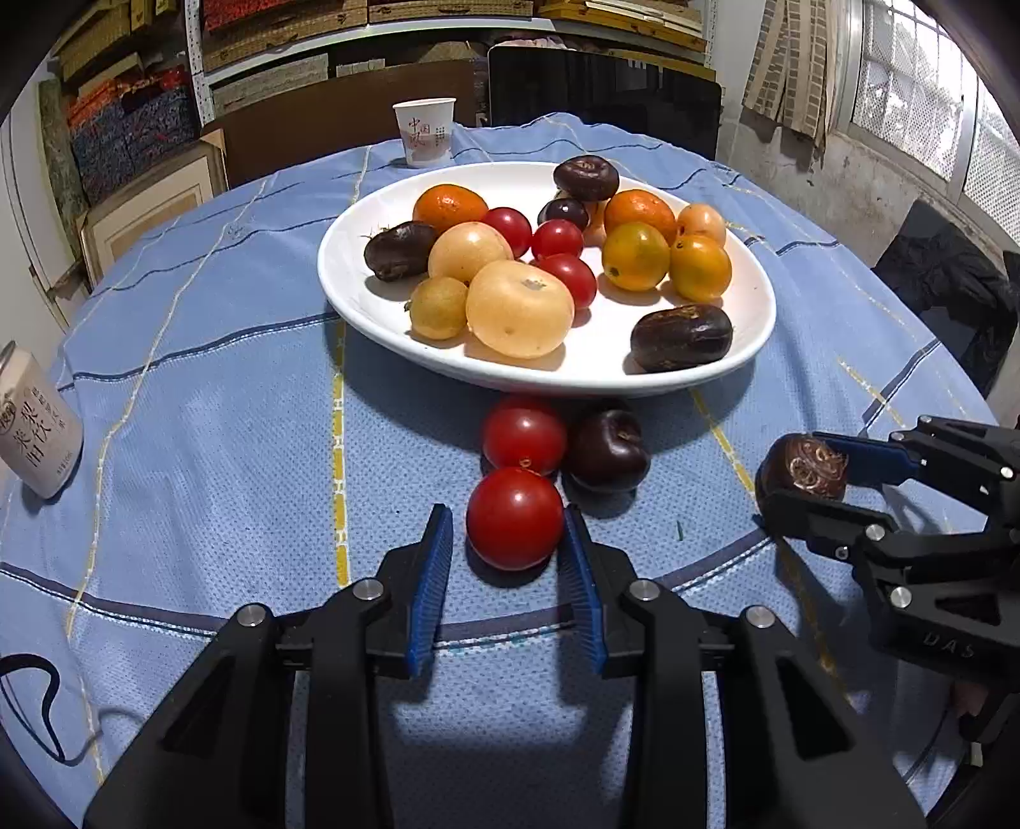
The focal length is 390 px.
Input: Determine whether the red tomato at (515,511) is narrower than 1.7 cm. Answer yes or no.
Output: no
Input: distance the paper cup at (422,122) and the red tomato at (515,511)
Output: 42.9 cm
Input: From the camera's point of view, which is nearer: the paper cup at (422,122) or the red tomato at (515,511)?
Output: the red tomato
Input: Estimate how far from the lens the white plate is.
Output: 16.3 cm
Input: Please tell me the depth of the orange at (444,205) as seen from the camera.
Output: 19.1 cm
